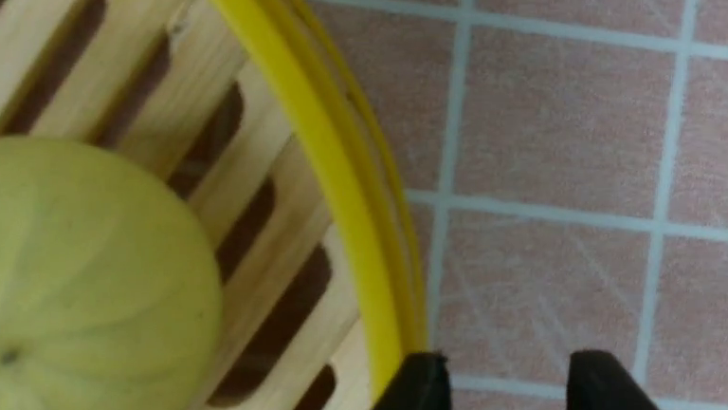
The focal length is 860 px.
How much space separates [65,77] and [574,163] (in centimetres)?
10.4

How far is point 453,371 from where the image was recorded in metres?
0.189

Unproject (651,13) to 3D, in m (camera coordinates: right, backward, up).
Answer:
(0.062, -0.179, 0.041)

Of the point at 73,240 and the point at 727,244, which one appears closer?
the point at 73,240

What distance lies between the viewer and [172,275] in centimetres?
13.8

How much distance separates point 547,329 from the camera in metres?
0.188

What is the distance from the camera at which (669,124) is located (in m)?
0.182

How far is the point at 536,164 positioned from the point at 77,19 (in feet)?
0.312

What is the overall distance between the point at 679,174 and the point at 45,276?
0.415ft

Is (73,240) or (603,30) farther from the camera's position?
(603,30)

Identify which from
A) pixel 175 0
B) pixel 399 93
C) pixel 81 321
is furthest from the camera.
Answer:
pixel 399 93

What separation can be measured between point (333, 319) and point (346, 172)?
51 mm

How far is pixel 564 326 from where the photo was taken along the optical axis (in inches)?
7.37

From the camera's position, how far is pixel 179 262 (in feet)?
0.459

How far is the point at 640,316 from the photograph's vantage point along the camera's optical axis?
18.7 centimetres

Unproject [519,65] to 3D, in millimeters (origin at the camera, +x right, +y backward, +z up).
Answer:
(33, -181, 30)

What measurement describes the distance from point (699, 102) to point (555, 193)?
37 mm

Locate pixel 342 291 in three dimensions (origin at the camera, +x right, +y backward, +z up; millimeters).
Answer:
(-4, -166, -17)

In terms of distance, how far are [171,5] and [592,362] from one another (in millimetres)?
101

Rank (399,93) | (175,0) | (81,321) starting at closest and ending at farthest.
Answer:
(81,321) < (175,0) < (399,93)

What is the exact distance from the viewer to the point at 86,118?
0.551 feet

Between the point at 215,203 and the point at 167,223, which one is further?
the point at 215,203

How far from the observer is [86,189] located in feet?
0.449
